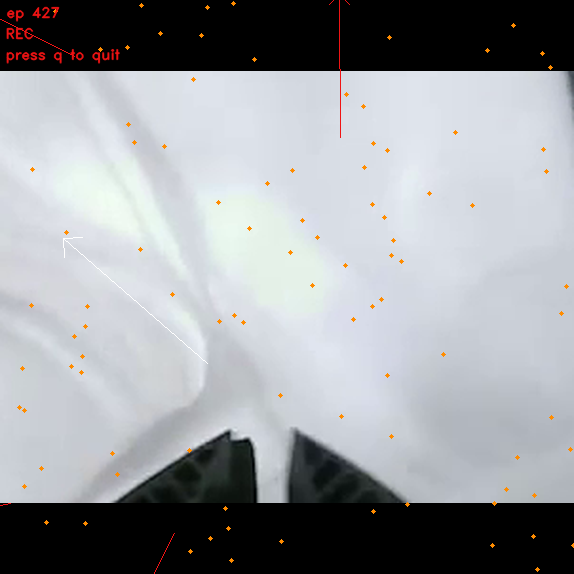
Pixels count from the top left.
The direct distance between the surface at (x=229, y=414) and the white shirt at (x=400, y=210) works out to 6cm.
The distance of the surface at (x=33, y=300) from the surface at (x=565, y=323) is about 11cm.
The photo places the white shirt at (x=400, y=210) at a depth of 17cm.
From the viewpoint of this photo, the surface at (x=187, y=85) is 16cm away.
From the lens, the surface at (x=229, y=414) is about 18cm away.
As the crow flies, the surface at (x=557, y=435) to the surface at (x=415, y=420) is 3cm.
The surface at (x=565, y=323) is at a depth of 17cm.
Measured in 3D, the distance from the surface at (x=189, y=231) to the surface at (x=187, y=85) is 3cm.
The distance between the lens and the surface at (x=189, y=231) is 17cm.
